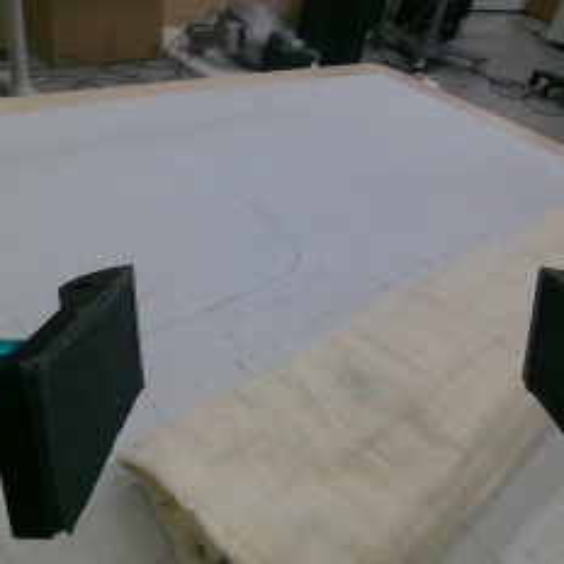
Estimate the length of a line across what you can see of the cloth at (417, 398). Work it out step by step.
Real span ≈ 8.0 cm
Edge pixels: (368, 311), (478, 506)
Span in pixels = √((478 − 368)² + (506 − 311)²) = 224 px
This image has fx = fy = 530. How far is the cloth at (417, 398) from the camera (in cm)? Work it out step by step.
Distance from the camera = focal length × real span ÷ span in pixels = 530 × 8.0 ÷ 224 = 18.9 cm
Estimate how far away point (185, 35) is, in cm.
251.4
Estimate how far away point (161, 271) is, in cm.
25.4
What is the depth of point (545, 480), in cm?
19.7
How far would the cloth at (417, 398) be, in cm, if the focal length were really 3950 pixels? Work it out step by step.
Distance from the camera = focal length × real span ÷ span in pixels = 3950 × 8.0 ÷ 224 = 141.1 cm
